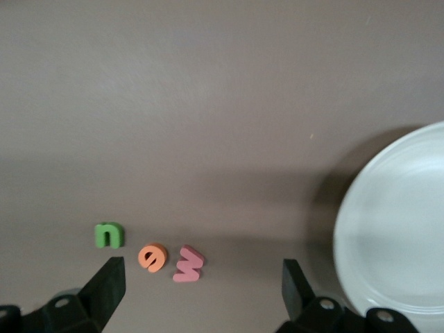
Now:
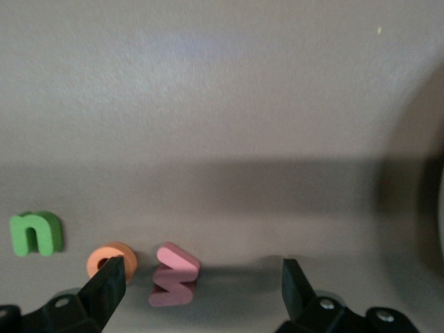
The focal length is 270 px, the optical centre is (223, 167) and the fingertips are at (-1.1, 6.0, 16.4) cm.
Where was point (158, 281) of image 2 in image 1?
[179, 267]
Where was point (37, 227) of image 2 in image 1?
[110, 232]
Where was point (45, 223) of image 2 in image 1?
[115, 230]
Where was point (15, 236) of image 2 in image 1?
[97, 236]
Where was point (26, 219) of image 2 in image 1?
[105, 226]
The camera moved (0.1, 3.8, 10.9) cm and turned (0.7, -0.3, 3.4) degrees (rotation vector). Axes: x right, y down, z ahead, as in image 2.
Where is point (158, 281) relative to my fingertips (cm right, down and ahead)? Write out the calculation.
In image 1: (179, 267)
Lens distortion: small
With the camera's turn undone = (179, 267) rotated by (-0.7, 0.3, -3.4) degrees = (186, 273)
Shift in x = 186 - 158 = 28 px
Pixels from centre = 186 - 223 = -37 px
Depth = (focal length * move right - pixels from centre * move ahead) / shift = (270 * 0.1 - (-37) * 10.9) / 28 = (27 - (-403.3)) / 28 = 430.3 / 28 = 15.4 cm
Right of the camera = (x - centre x) * depth / focal length = (158 - 223) * 15.4 / 270 = -3.7 cm
Down from the camera = (y - centre y) * depth / focal length = (281 - 167) * 15.4 / 270 = 6.5 cm
Offset = (right, down, depth) - fingertips = (-3.7, 6.5, 15.4) - (-1.1, 6.0, 16.4) = (-2.6, 0.5, -1.0) cm
Between the fingers? maybe
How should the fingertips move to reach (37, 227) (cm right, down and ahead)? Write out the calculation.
In image 1: (110, 232)
Lens distortion: small
With the camera's turn undone = (110, 232) rotated by (-0.7, 0.3, -3.4) degrees = (115, 242)
Shift in x = 115 - 37 = 78 px
Pixels from centre = 115 - 223 = -108 px
Depth = (focal length * move right - pixels from centre * move ahead) / shift = (270 * 0.1 - (-108) * 10.9) / 78 = (27 - (-1177.2)) / 78 = 1204.2 / 78 = 15.4 cm
Right of the camera ~ -10.8 cm
Down from the camera ~ 3.5 cm
Offset = (right, down, depth) - fingertips = (-10.8, 3.5, 15.4) - (-1.1, 6.0, 16.4) = (-9.7, -2.5, -1.0) cm
Between the fingers? no
